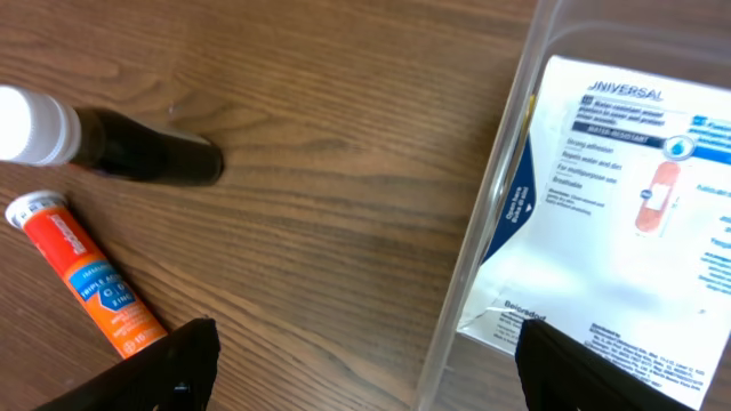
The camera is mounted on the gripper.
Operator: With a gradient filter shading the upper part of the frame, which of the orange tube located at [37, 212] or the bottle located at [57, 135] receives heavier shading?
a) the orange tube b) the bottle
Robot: b
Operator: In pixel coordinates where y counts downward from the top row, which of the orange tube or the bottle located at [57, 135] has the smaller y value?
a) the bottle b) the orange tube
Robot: a
